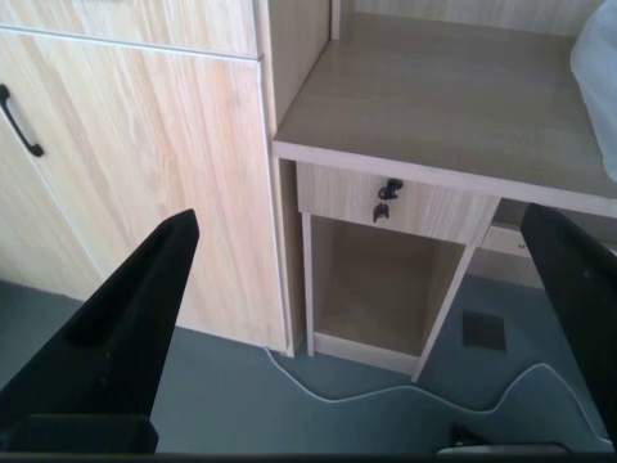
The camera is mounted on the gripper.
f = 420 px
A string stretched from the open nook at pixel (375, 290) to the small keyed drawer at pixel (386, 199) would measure 554 mm.
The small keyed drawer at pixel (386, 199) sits 596 mm from the camera.
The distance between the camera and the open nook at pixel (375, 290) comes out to 1107 mm.
